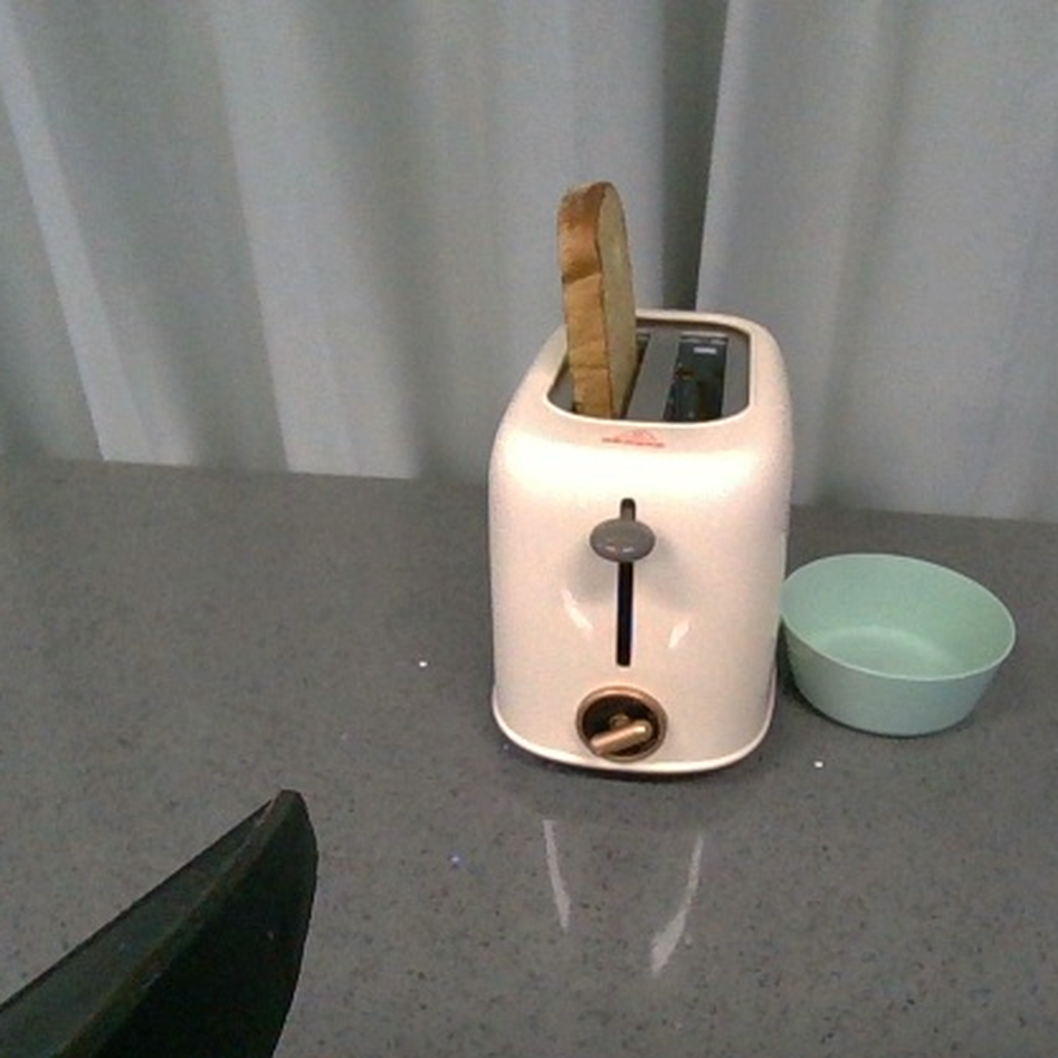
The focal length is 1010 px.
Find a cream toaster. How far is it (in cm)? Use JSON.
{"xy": [636, 525], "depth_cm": 37.7}
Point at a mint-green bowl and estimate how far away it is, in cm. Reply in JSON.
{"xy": [897, 639], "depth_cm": 56.6}
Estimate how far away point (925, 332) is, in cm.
65.7
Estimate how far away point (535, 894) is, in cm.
41.2
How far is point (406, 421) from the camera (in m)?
0.739
